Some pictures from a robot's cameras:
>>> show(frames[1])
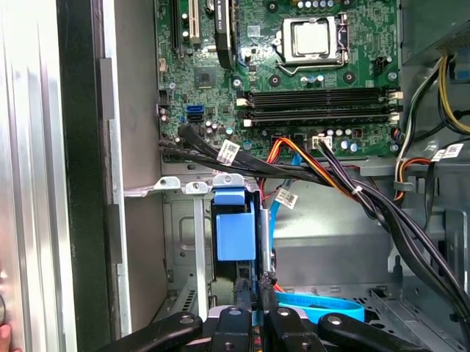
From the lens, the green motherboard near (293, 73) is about 29cm away.
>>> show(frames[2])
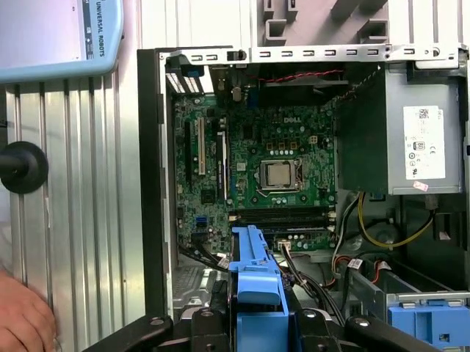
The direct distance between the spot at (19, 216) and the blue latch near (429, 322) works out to 58cm.
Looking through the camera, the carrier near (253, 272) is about 13cm away.
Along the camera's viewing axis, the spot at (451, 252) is 34cm out.
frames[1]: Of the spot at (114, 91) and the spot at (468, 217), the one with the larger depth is the spot at (468, 217).
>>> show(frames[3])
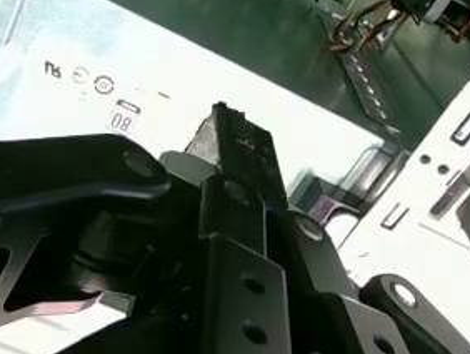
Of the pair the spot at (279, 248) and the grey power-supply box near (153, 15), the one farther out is the grey power-supply box near (153, 15).
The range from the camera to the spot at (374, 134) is 23cm.
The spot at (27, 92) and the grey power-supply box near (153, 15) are 5cm apart.
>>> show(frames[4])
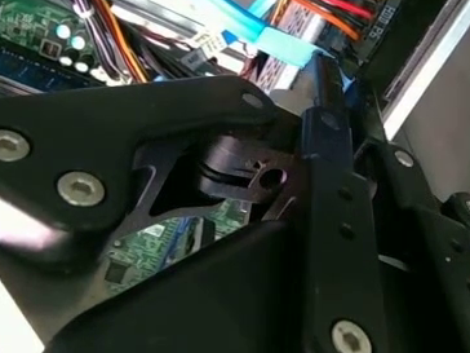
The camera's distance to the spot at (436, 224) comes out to 9cm.
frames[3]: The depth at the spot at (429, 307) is 11cm.
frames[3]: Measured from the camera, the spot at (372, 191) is 23cm away.
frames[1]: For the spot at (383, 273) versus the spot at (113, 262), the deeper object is the spot at (383, 273).
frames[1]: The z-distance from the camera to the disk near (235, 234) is 15cm.
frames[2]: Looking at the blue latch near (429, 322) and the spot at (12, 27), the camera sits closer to the blue latch near (429, 322).
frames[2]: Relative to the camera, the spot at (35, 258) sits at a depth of 46cm.
